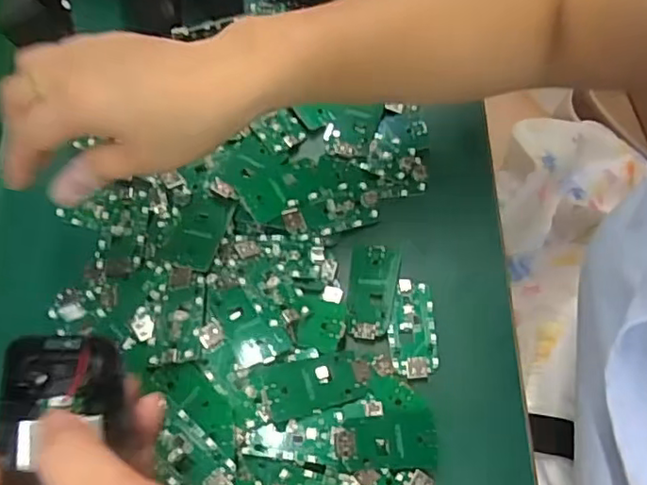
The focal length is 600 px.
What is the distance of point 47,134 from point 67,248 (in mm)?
120

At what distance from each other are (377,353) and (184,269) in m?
0.131

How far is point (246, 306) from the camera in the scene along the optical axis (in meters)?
0.370

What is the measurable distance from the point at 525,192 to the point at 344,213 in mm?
221

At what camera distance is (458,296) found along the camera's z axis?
389 millimetres

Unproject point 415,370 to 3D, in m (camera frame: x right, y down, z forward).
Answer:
(0.057, 0.079, 0.365)

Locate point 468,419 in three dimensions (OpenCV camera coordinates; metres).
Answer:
(0.089, 0.109, 0.359)

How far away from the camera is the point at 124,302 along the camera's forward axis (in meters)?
0.392

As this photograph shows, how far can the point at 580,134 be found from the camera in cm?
57.9

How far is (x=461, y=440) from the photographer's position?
13.92 inches

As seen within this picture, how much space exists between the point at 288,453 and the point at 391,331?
10.0 centimetres

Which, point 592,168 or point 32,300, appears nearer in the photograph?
point 32,300

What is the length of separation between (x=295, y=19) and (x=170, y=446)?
9.13 inches

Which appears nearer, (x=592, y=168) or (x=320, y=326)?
(x=320, y=326)

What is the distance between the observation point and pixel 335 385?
353mm

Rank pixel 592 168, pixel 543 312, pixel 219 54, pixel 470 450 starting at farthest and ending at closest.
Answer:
pixel 592 168 > pixel 543 312 > pixel 470 450 > pixel 219 54

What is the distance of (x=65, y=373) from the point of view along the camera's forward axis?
0.257 metres

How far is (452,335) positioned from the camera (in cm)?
37.8

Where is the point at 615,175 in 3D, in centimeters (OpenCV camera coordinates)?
(27.4, -6.2, 55.3)

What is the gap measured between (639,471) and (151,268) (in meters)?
0.307

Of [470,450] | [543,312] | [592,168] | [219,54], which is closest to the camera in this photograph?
[219,54]

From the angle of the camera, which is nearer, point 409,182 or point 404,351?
point 404,351

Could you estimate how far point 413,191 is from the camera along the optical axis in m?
0.424
